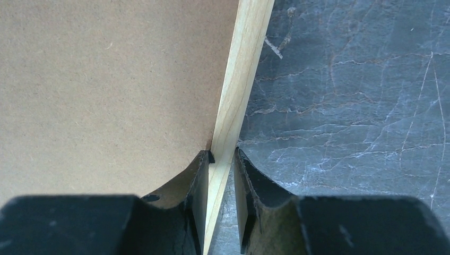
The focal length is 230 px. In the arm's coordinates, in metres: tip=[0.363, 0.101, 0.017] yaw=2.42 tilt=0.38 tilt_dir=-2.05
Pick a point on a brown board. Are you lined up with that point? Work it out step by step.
Brown board: pixel (113, 65)
Spot straight below the gripper: (221, 152)
Offset right in the picture ≈ -0.063 m
Offset up in the picture ≈ 0.055 m
Picture right, in the arm's axes = (cos(yaw), sin(yaw)) = (cos(2.42), sin(2.42)) = (-0.751, 0.661)
Picture up, in the arm's axes = (-sin(yaw), cos(yaw)) = (-0.661, -0.751)
Move = offset right * picture right + offset up * picture up = -0.063 * (-0.751, 0.661) + 0.055 * (-0.661, -0.751) = (0.011, -0.083) m
Target = tip + move = (0.363, 0.101) + (0.011, -0.083) = (0.374, 0.018) m
Length of the move = sqrt(0.011^2 + (-0.083)^2) = 0.084 m
Lined up (within 0.02 m)? 0.084 >= 0.02, so no
